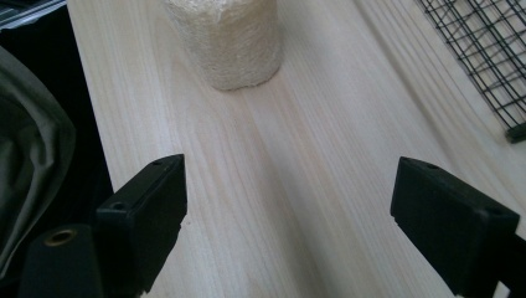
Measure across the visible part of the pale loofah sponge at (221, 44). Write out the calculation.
Physical span ≈ 6.1 cm
Edge pixels: (184, 44), (280, 44)
Apparent span = 280 − 184 = 96 px
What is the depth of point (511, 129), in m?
0.160
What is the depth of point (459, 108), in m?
0.169
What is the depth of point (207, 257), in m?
0.168
